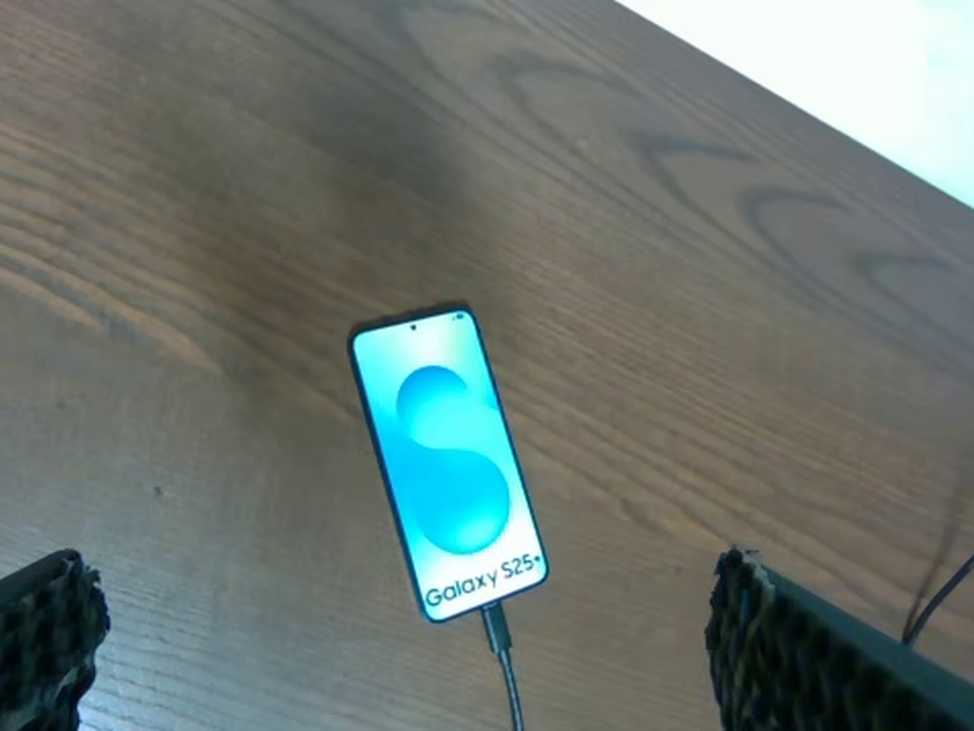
* **the phone located at (429, 388)_width:** 7.6 cm
* **the phone located at (429, 388) size along longest axis:** 16.2 cm
